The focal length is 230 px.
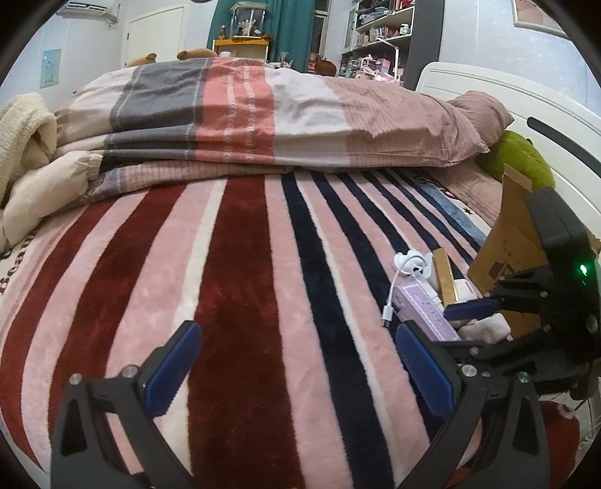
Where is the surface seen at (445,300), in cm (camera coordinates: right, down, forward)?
(16.8, 5.3, 22.5)

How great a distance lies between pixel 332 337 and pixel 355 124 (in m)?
0.45

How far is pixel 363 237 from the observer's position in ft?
1.06

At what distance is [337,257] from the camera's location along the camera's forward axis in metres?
0.28

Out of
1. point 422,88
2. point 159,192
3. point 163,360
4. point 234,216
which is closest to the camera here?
point 163,360

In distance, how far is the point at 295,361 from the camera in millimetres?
169

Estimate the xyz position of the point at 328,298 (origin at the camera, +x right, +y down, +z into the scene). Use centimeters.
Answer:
(2.9, 4.4, 22.8)

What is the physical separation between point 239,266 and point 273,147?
287 mm

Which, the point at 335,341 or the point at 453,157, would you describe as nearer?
the point at 335,341

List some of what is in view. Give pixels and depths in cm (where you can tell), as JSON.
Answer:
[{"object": "striped fleece blanket", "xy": [240, 285], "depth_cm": 22.3}, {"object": "folded patchwork duvet", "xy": [233, 112], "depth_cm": 38.4}, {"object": "white headboard", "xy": [514, 94]}, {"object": "white door", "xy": [154, 34]}, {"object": "bed stand teal curtains", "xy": [296, 26]}]

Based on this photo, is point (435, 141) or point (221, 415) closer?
point (221, 415)

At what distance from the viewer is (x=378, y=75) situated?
1252mm

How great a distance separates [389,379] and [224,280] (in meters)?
0.18

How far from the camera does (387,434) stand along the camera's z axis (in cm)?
12.5

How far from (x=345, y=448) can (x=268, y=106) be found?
0.55 meters

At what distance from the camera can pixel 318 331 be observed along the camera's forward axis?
19.5 centimetres

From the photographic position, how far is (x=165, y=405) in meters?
0.06

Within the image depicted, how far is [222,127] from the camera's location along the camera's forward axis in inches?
15.07
